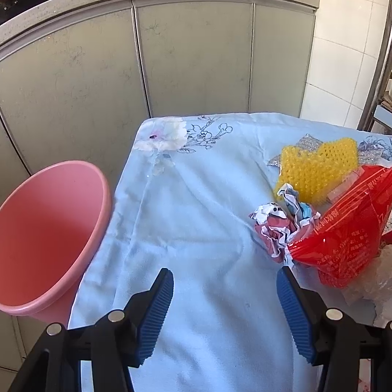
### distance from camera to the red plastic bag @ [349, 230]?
0.111 m.

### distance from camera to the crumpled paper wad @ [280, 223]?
0.156 m.

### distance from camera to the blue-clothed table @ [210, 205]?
0.227 m.

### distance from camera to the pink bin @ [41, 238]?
0.324 m.

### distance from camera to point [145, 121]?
0.348 m.

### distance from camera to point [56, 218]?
0.343 m.

